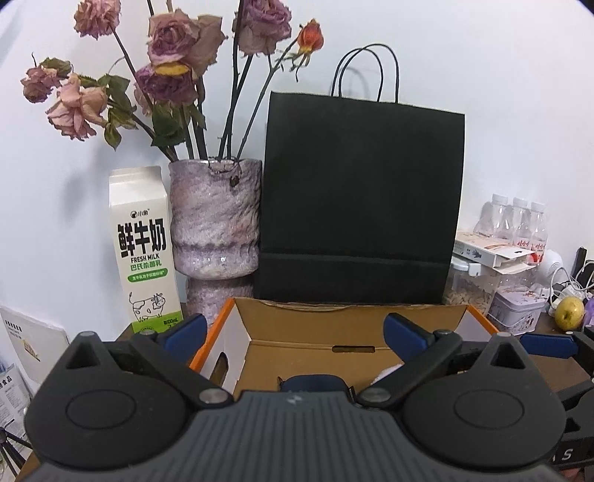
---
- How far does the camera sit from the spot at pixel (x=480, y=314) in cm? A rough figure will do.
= 30
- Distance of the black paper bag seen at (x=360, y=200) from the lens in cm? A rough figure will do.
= 32
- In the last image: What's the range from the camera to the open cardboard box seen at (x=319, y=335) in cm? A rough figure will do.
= 35
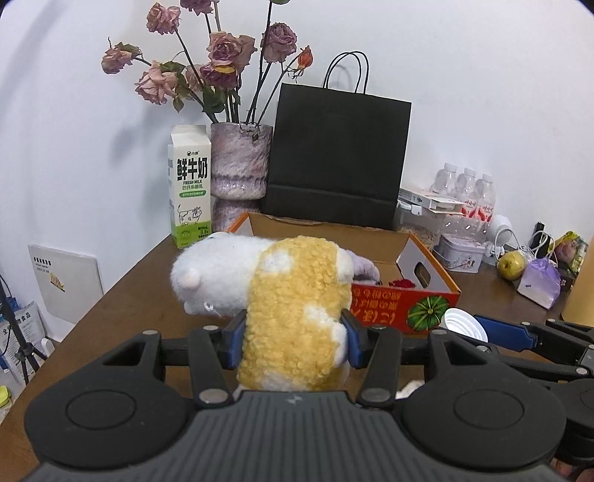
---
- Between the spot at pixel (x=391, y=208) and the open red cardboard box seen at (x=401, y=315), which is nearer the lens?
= open red cardboard box seen at (x=401, y=315)
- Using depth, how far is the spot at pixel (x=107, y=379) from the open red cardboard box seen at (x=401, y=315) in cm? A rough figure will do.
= 33
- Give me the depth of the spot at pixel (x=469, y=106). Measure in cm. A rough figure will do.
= 53
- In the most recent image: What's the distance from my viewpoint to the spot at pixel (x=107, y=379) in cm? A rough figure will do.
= 6
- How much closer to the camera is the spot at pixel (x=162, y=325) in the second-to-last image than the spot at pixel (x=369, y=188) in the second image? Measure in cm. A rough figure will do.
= 19
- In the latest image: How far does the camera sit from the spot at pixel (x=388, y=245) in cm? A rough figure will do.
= 53
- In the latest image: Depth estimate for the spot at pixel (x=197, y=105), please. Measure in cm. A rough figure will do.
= 56
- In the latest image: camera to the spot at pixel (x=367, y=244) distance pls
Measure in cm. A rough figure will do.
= 53
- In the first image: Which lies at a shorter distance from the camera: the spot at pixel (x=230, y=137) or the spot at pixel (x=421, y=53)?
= spot at pixel (x=230, y=137)
